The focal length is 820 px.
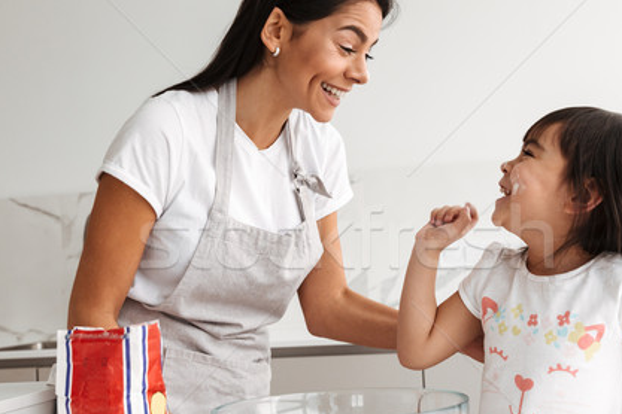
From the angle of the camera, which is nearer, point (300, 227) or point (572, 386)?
point (572, 386)

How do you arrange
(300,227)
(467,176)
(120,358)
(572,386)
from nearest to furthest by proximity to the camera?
(120,358) → (572,386) → (300,227) → (467,176)

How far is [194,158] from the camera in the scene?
1.21 m

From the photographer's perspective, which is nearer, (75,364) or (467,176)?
(75,364)

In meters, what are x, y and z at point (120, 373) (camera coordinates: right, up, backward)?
(-0.18, -0.16, -0.79)

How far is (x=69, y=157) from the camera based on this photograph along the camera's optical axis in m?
2.45

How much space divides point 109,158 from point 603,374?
0.73 meters

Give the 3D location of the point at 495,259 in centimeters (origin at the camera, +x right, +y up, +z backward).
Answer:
(28, -8, -123)

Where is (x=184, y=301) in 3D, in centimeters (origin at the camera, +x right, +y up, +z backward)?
(-19, -14, -122)

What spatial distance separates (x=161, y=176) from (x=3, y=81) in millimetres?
1542

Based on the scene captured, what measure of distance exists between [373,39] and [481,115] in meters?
1.00

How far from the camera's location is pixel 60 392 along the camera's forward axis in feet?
2.61

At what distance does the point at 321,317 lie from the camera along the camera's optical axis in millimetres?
1401

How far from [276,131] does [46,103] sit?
52.9 inches

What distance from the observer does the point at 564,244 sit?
1.18 metres

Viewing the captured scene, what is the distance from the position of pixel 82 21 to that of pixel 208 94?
52.4 inches

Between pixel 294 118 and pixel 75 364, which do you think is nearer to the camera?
pixel 75 364

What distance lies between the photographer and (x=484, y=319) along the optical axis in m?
1.18

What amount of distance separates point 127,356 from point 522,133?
1675 millimetres

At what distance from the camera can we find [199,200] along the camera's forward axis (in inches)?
48.1

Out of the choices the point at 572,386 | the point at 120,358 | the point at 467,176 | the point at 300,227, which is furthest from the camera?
the point at 467,176

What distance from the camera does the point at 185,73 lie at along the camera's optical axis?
240 centimetres

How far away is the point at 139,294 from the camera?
1211mm
